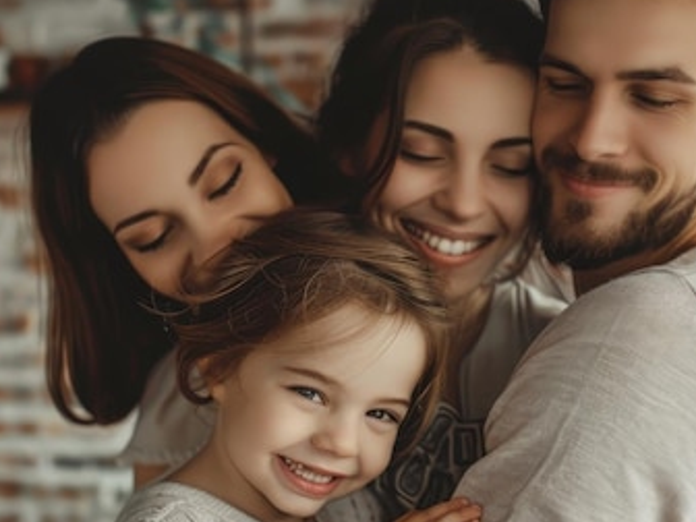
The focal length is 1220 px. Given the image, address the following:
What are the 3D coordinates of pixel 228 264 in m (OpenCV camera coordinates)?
(-0.14, 0.00, 1.40)

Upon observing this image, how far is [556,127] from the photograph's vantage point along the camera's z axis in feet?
4.52

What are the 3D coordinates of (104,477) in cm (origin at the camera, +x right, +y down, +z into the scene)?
(-88, 79, 445)

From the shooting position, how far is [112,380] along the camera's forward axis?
1.81m

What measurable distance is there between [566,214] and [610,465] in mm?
403

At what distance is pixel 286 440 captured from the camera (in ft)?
4.36

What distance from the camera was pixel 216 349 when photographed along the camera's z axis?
140cm

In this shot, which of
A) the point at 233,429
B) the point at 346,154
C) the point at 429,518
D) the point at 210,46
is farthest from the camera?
the point at 210,46

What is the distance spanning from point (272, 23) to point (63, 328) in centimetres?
262

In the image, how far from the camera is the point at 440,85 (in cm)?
144

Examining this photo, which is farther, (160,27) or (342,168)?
(160,27)

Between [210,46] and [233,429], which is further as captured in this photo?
[210,46]

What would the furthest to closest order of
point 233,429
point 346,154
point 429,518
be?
point 346,154 > point 233,429 > point 429,518

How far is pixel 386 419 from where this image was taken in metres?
1.40

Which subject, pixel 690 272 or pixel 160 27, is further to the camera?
pixel 160 27

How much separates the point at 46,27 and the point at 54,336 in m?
2.78

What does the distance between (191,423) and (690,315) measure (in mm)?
812

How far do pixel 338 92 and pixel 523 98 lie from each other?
0.31m

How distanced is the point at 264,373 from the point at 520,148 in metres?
0.41

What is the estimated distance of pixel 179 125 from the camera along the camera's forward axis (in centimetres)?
149

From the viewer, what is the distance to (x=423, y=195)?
1477 mm

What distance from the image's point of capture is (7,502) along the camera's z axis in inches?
179

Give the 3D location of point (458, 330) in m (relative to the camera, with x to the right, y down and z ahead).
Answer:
(0.14, 0.09, 1.53)
